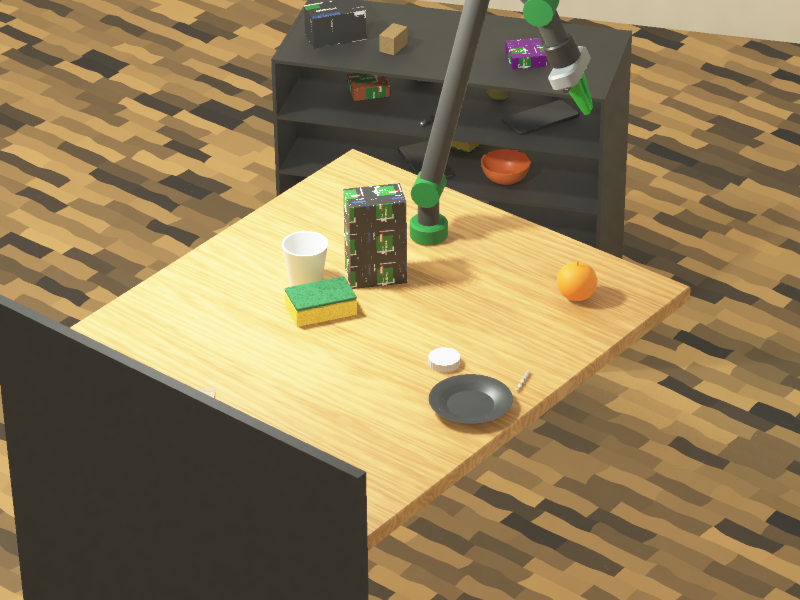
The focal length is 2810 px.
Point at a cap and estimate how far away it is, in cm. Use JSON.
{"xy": [444, 359], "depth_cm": 475.4}
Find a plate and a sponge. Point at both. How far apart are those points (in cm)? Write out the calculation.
Plate: at (470, 398), depth ≈ 467.7 cm
Sponge: at (320, 301), depth ≈ 485.9 cm
Offset in the image plane ≈ 30.2 cm
Depth offset = 485.9 - 467.7 = 18.2 cm
Straight-line distance = sqrt(offset in the image plane^2 + depth offset^2) = sqrt(30.2^2 + 18.2^2) = 35.3 cm
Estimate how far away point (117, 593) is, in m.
4.85
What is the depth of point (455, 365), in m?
4.75
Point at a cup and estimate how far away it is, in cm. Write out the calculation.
Pixel: (305, 257)
Edge pixels: (285, 261), (326, 252)
Apparent span = sqrt((326 - 285)^2 + (261 - 252)^2) = 42 px
Real span ≈ 7.4 cm
Depth = focal length * real span / apparent span = 2810 * 7.4 / 42 = 495.1 cm
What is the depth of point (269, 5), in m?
7.77
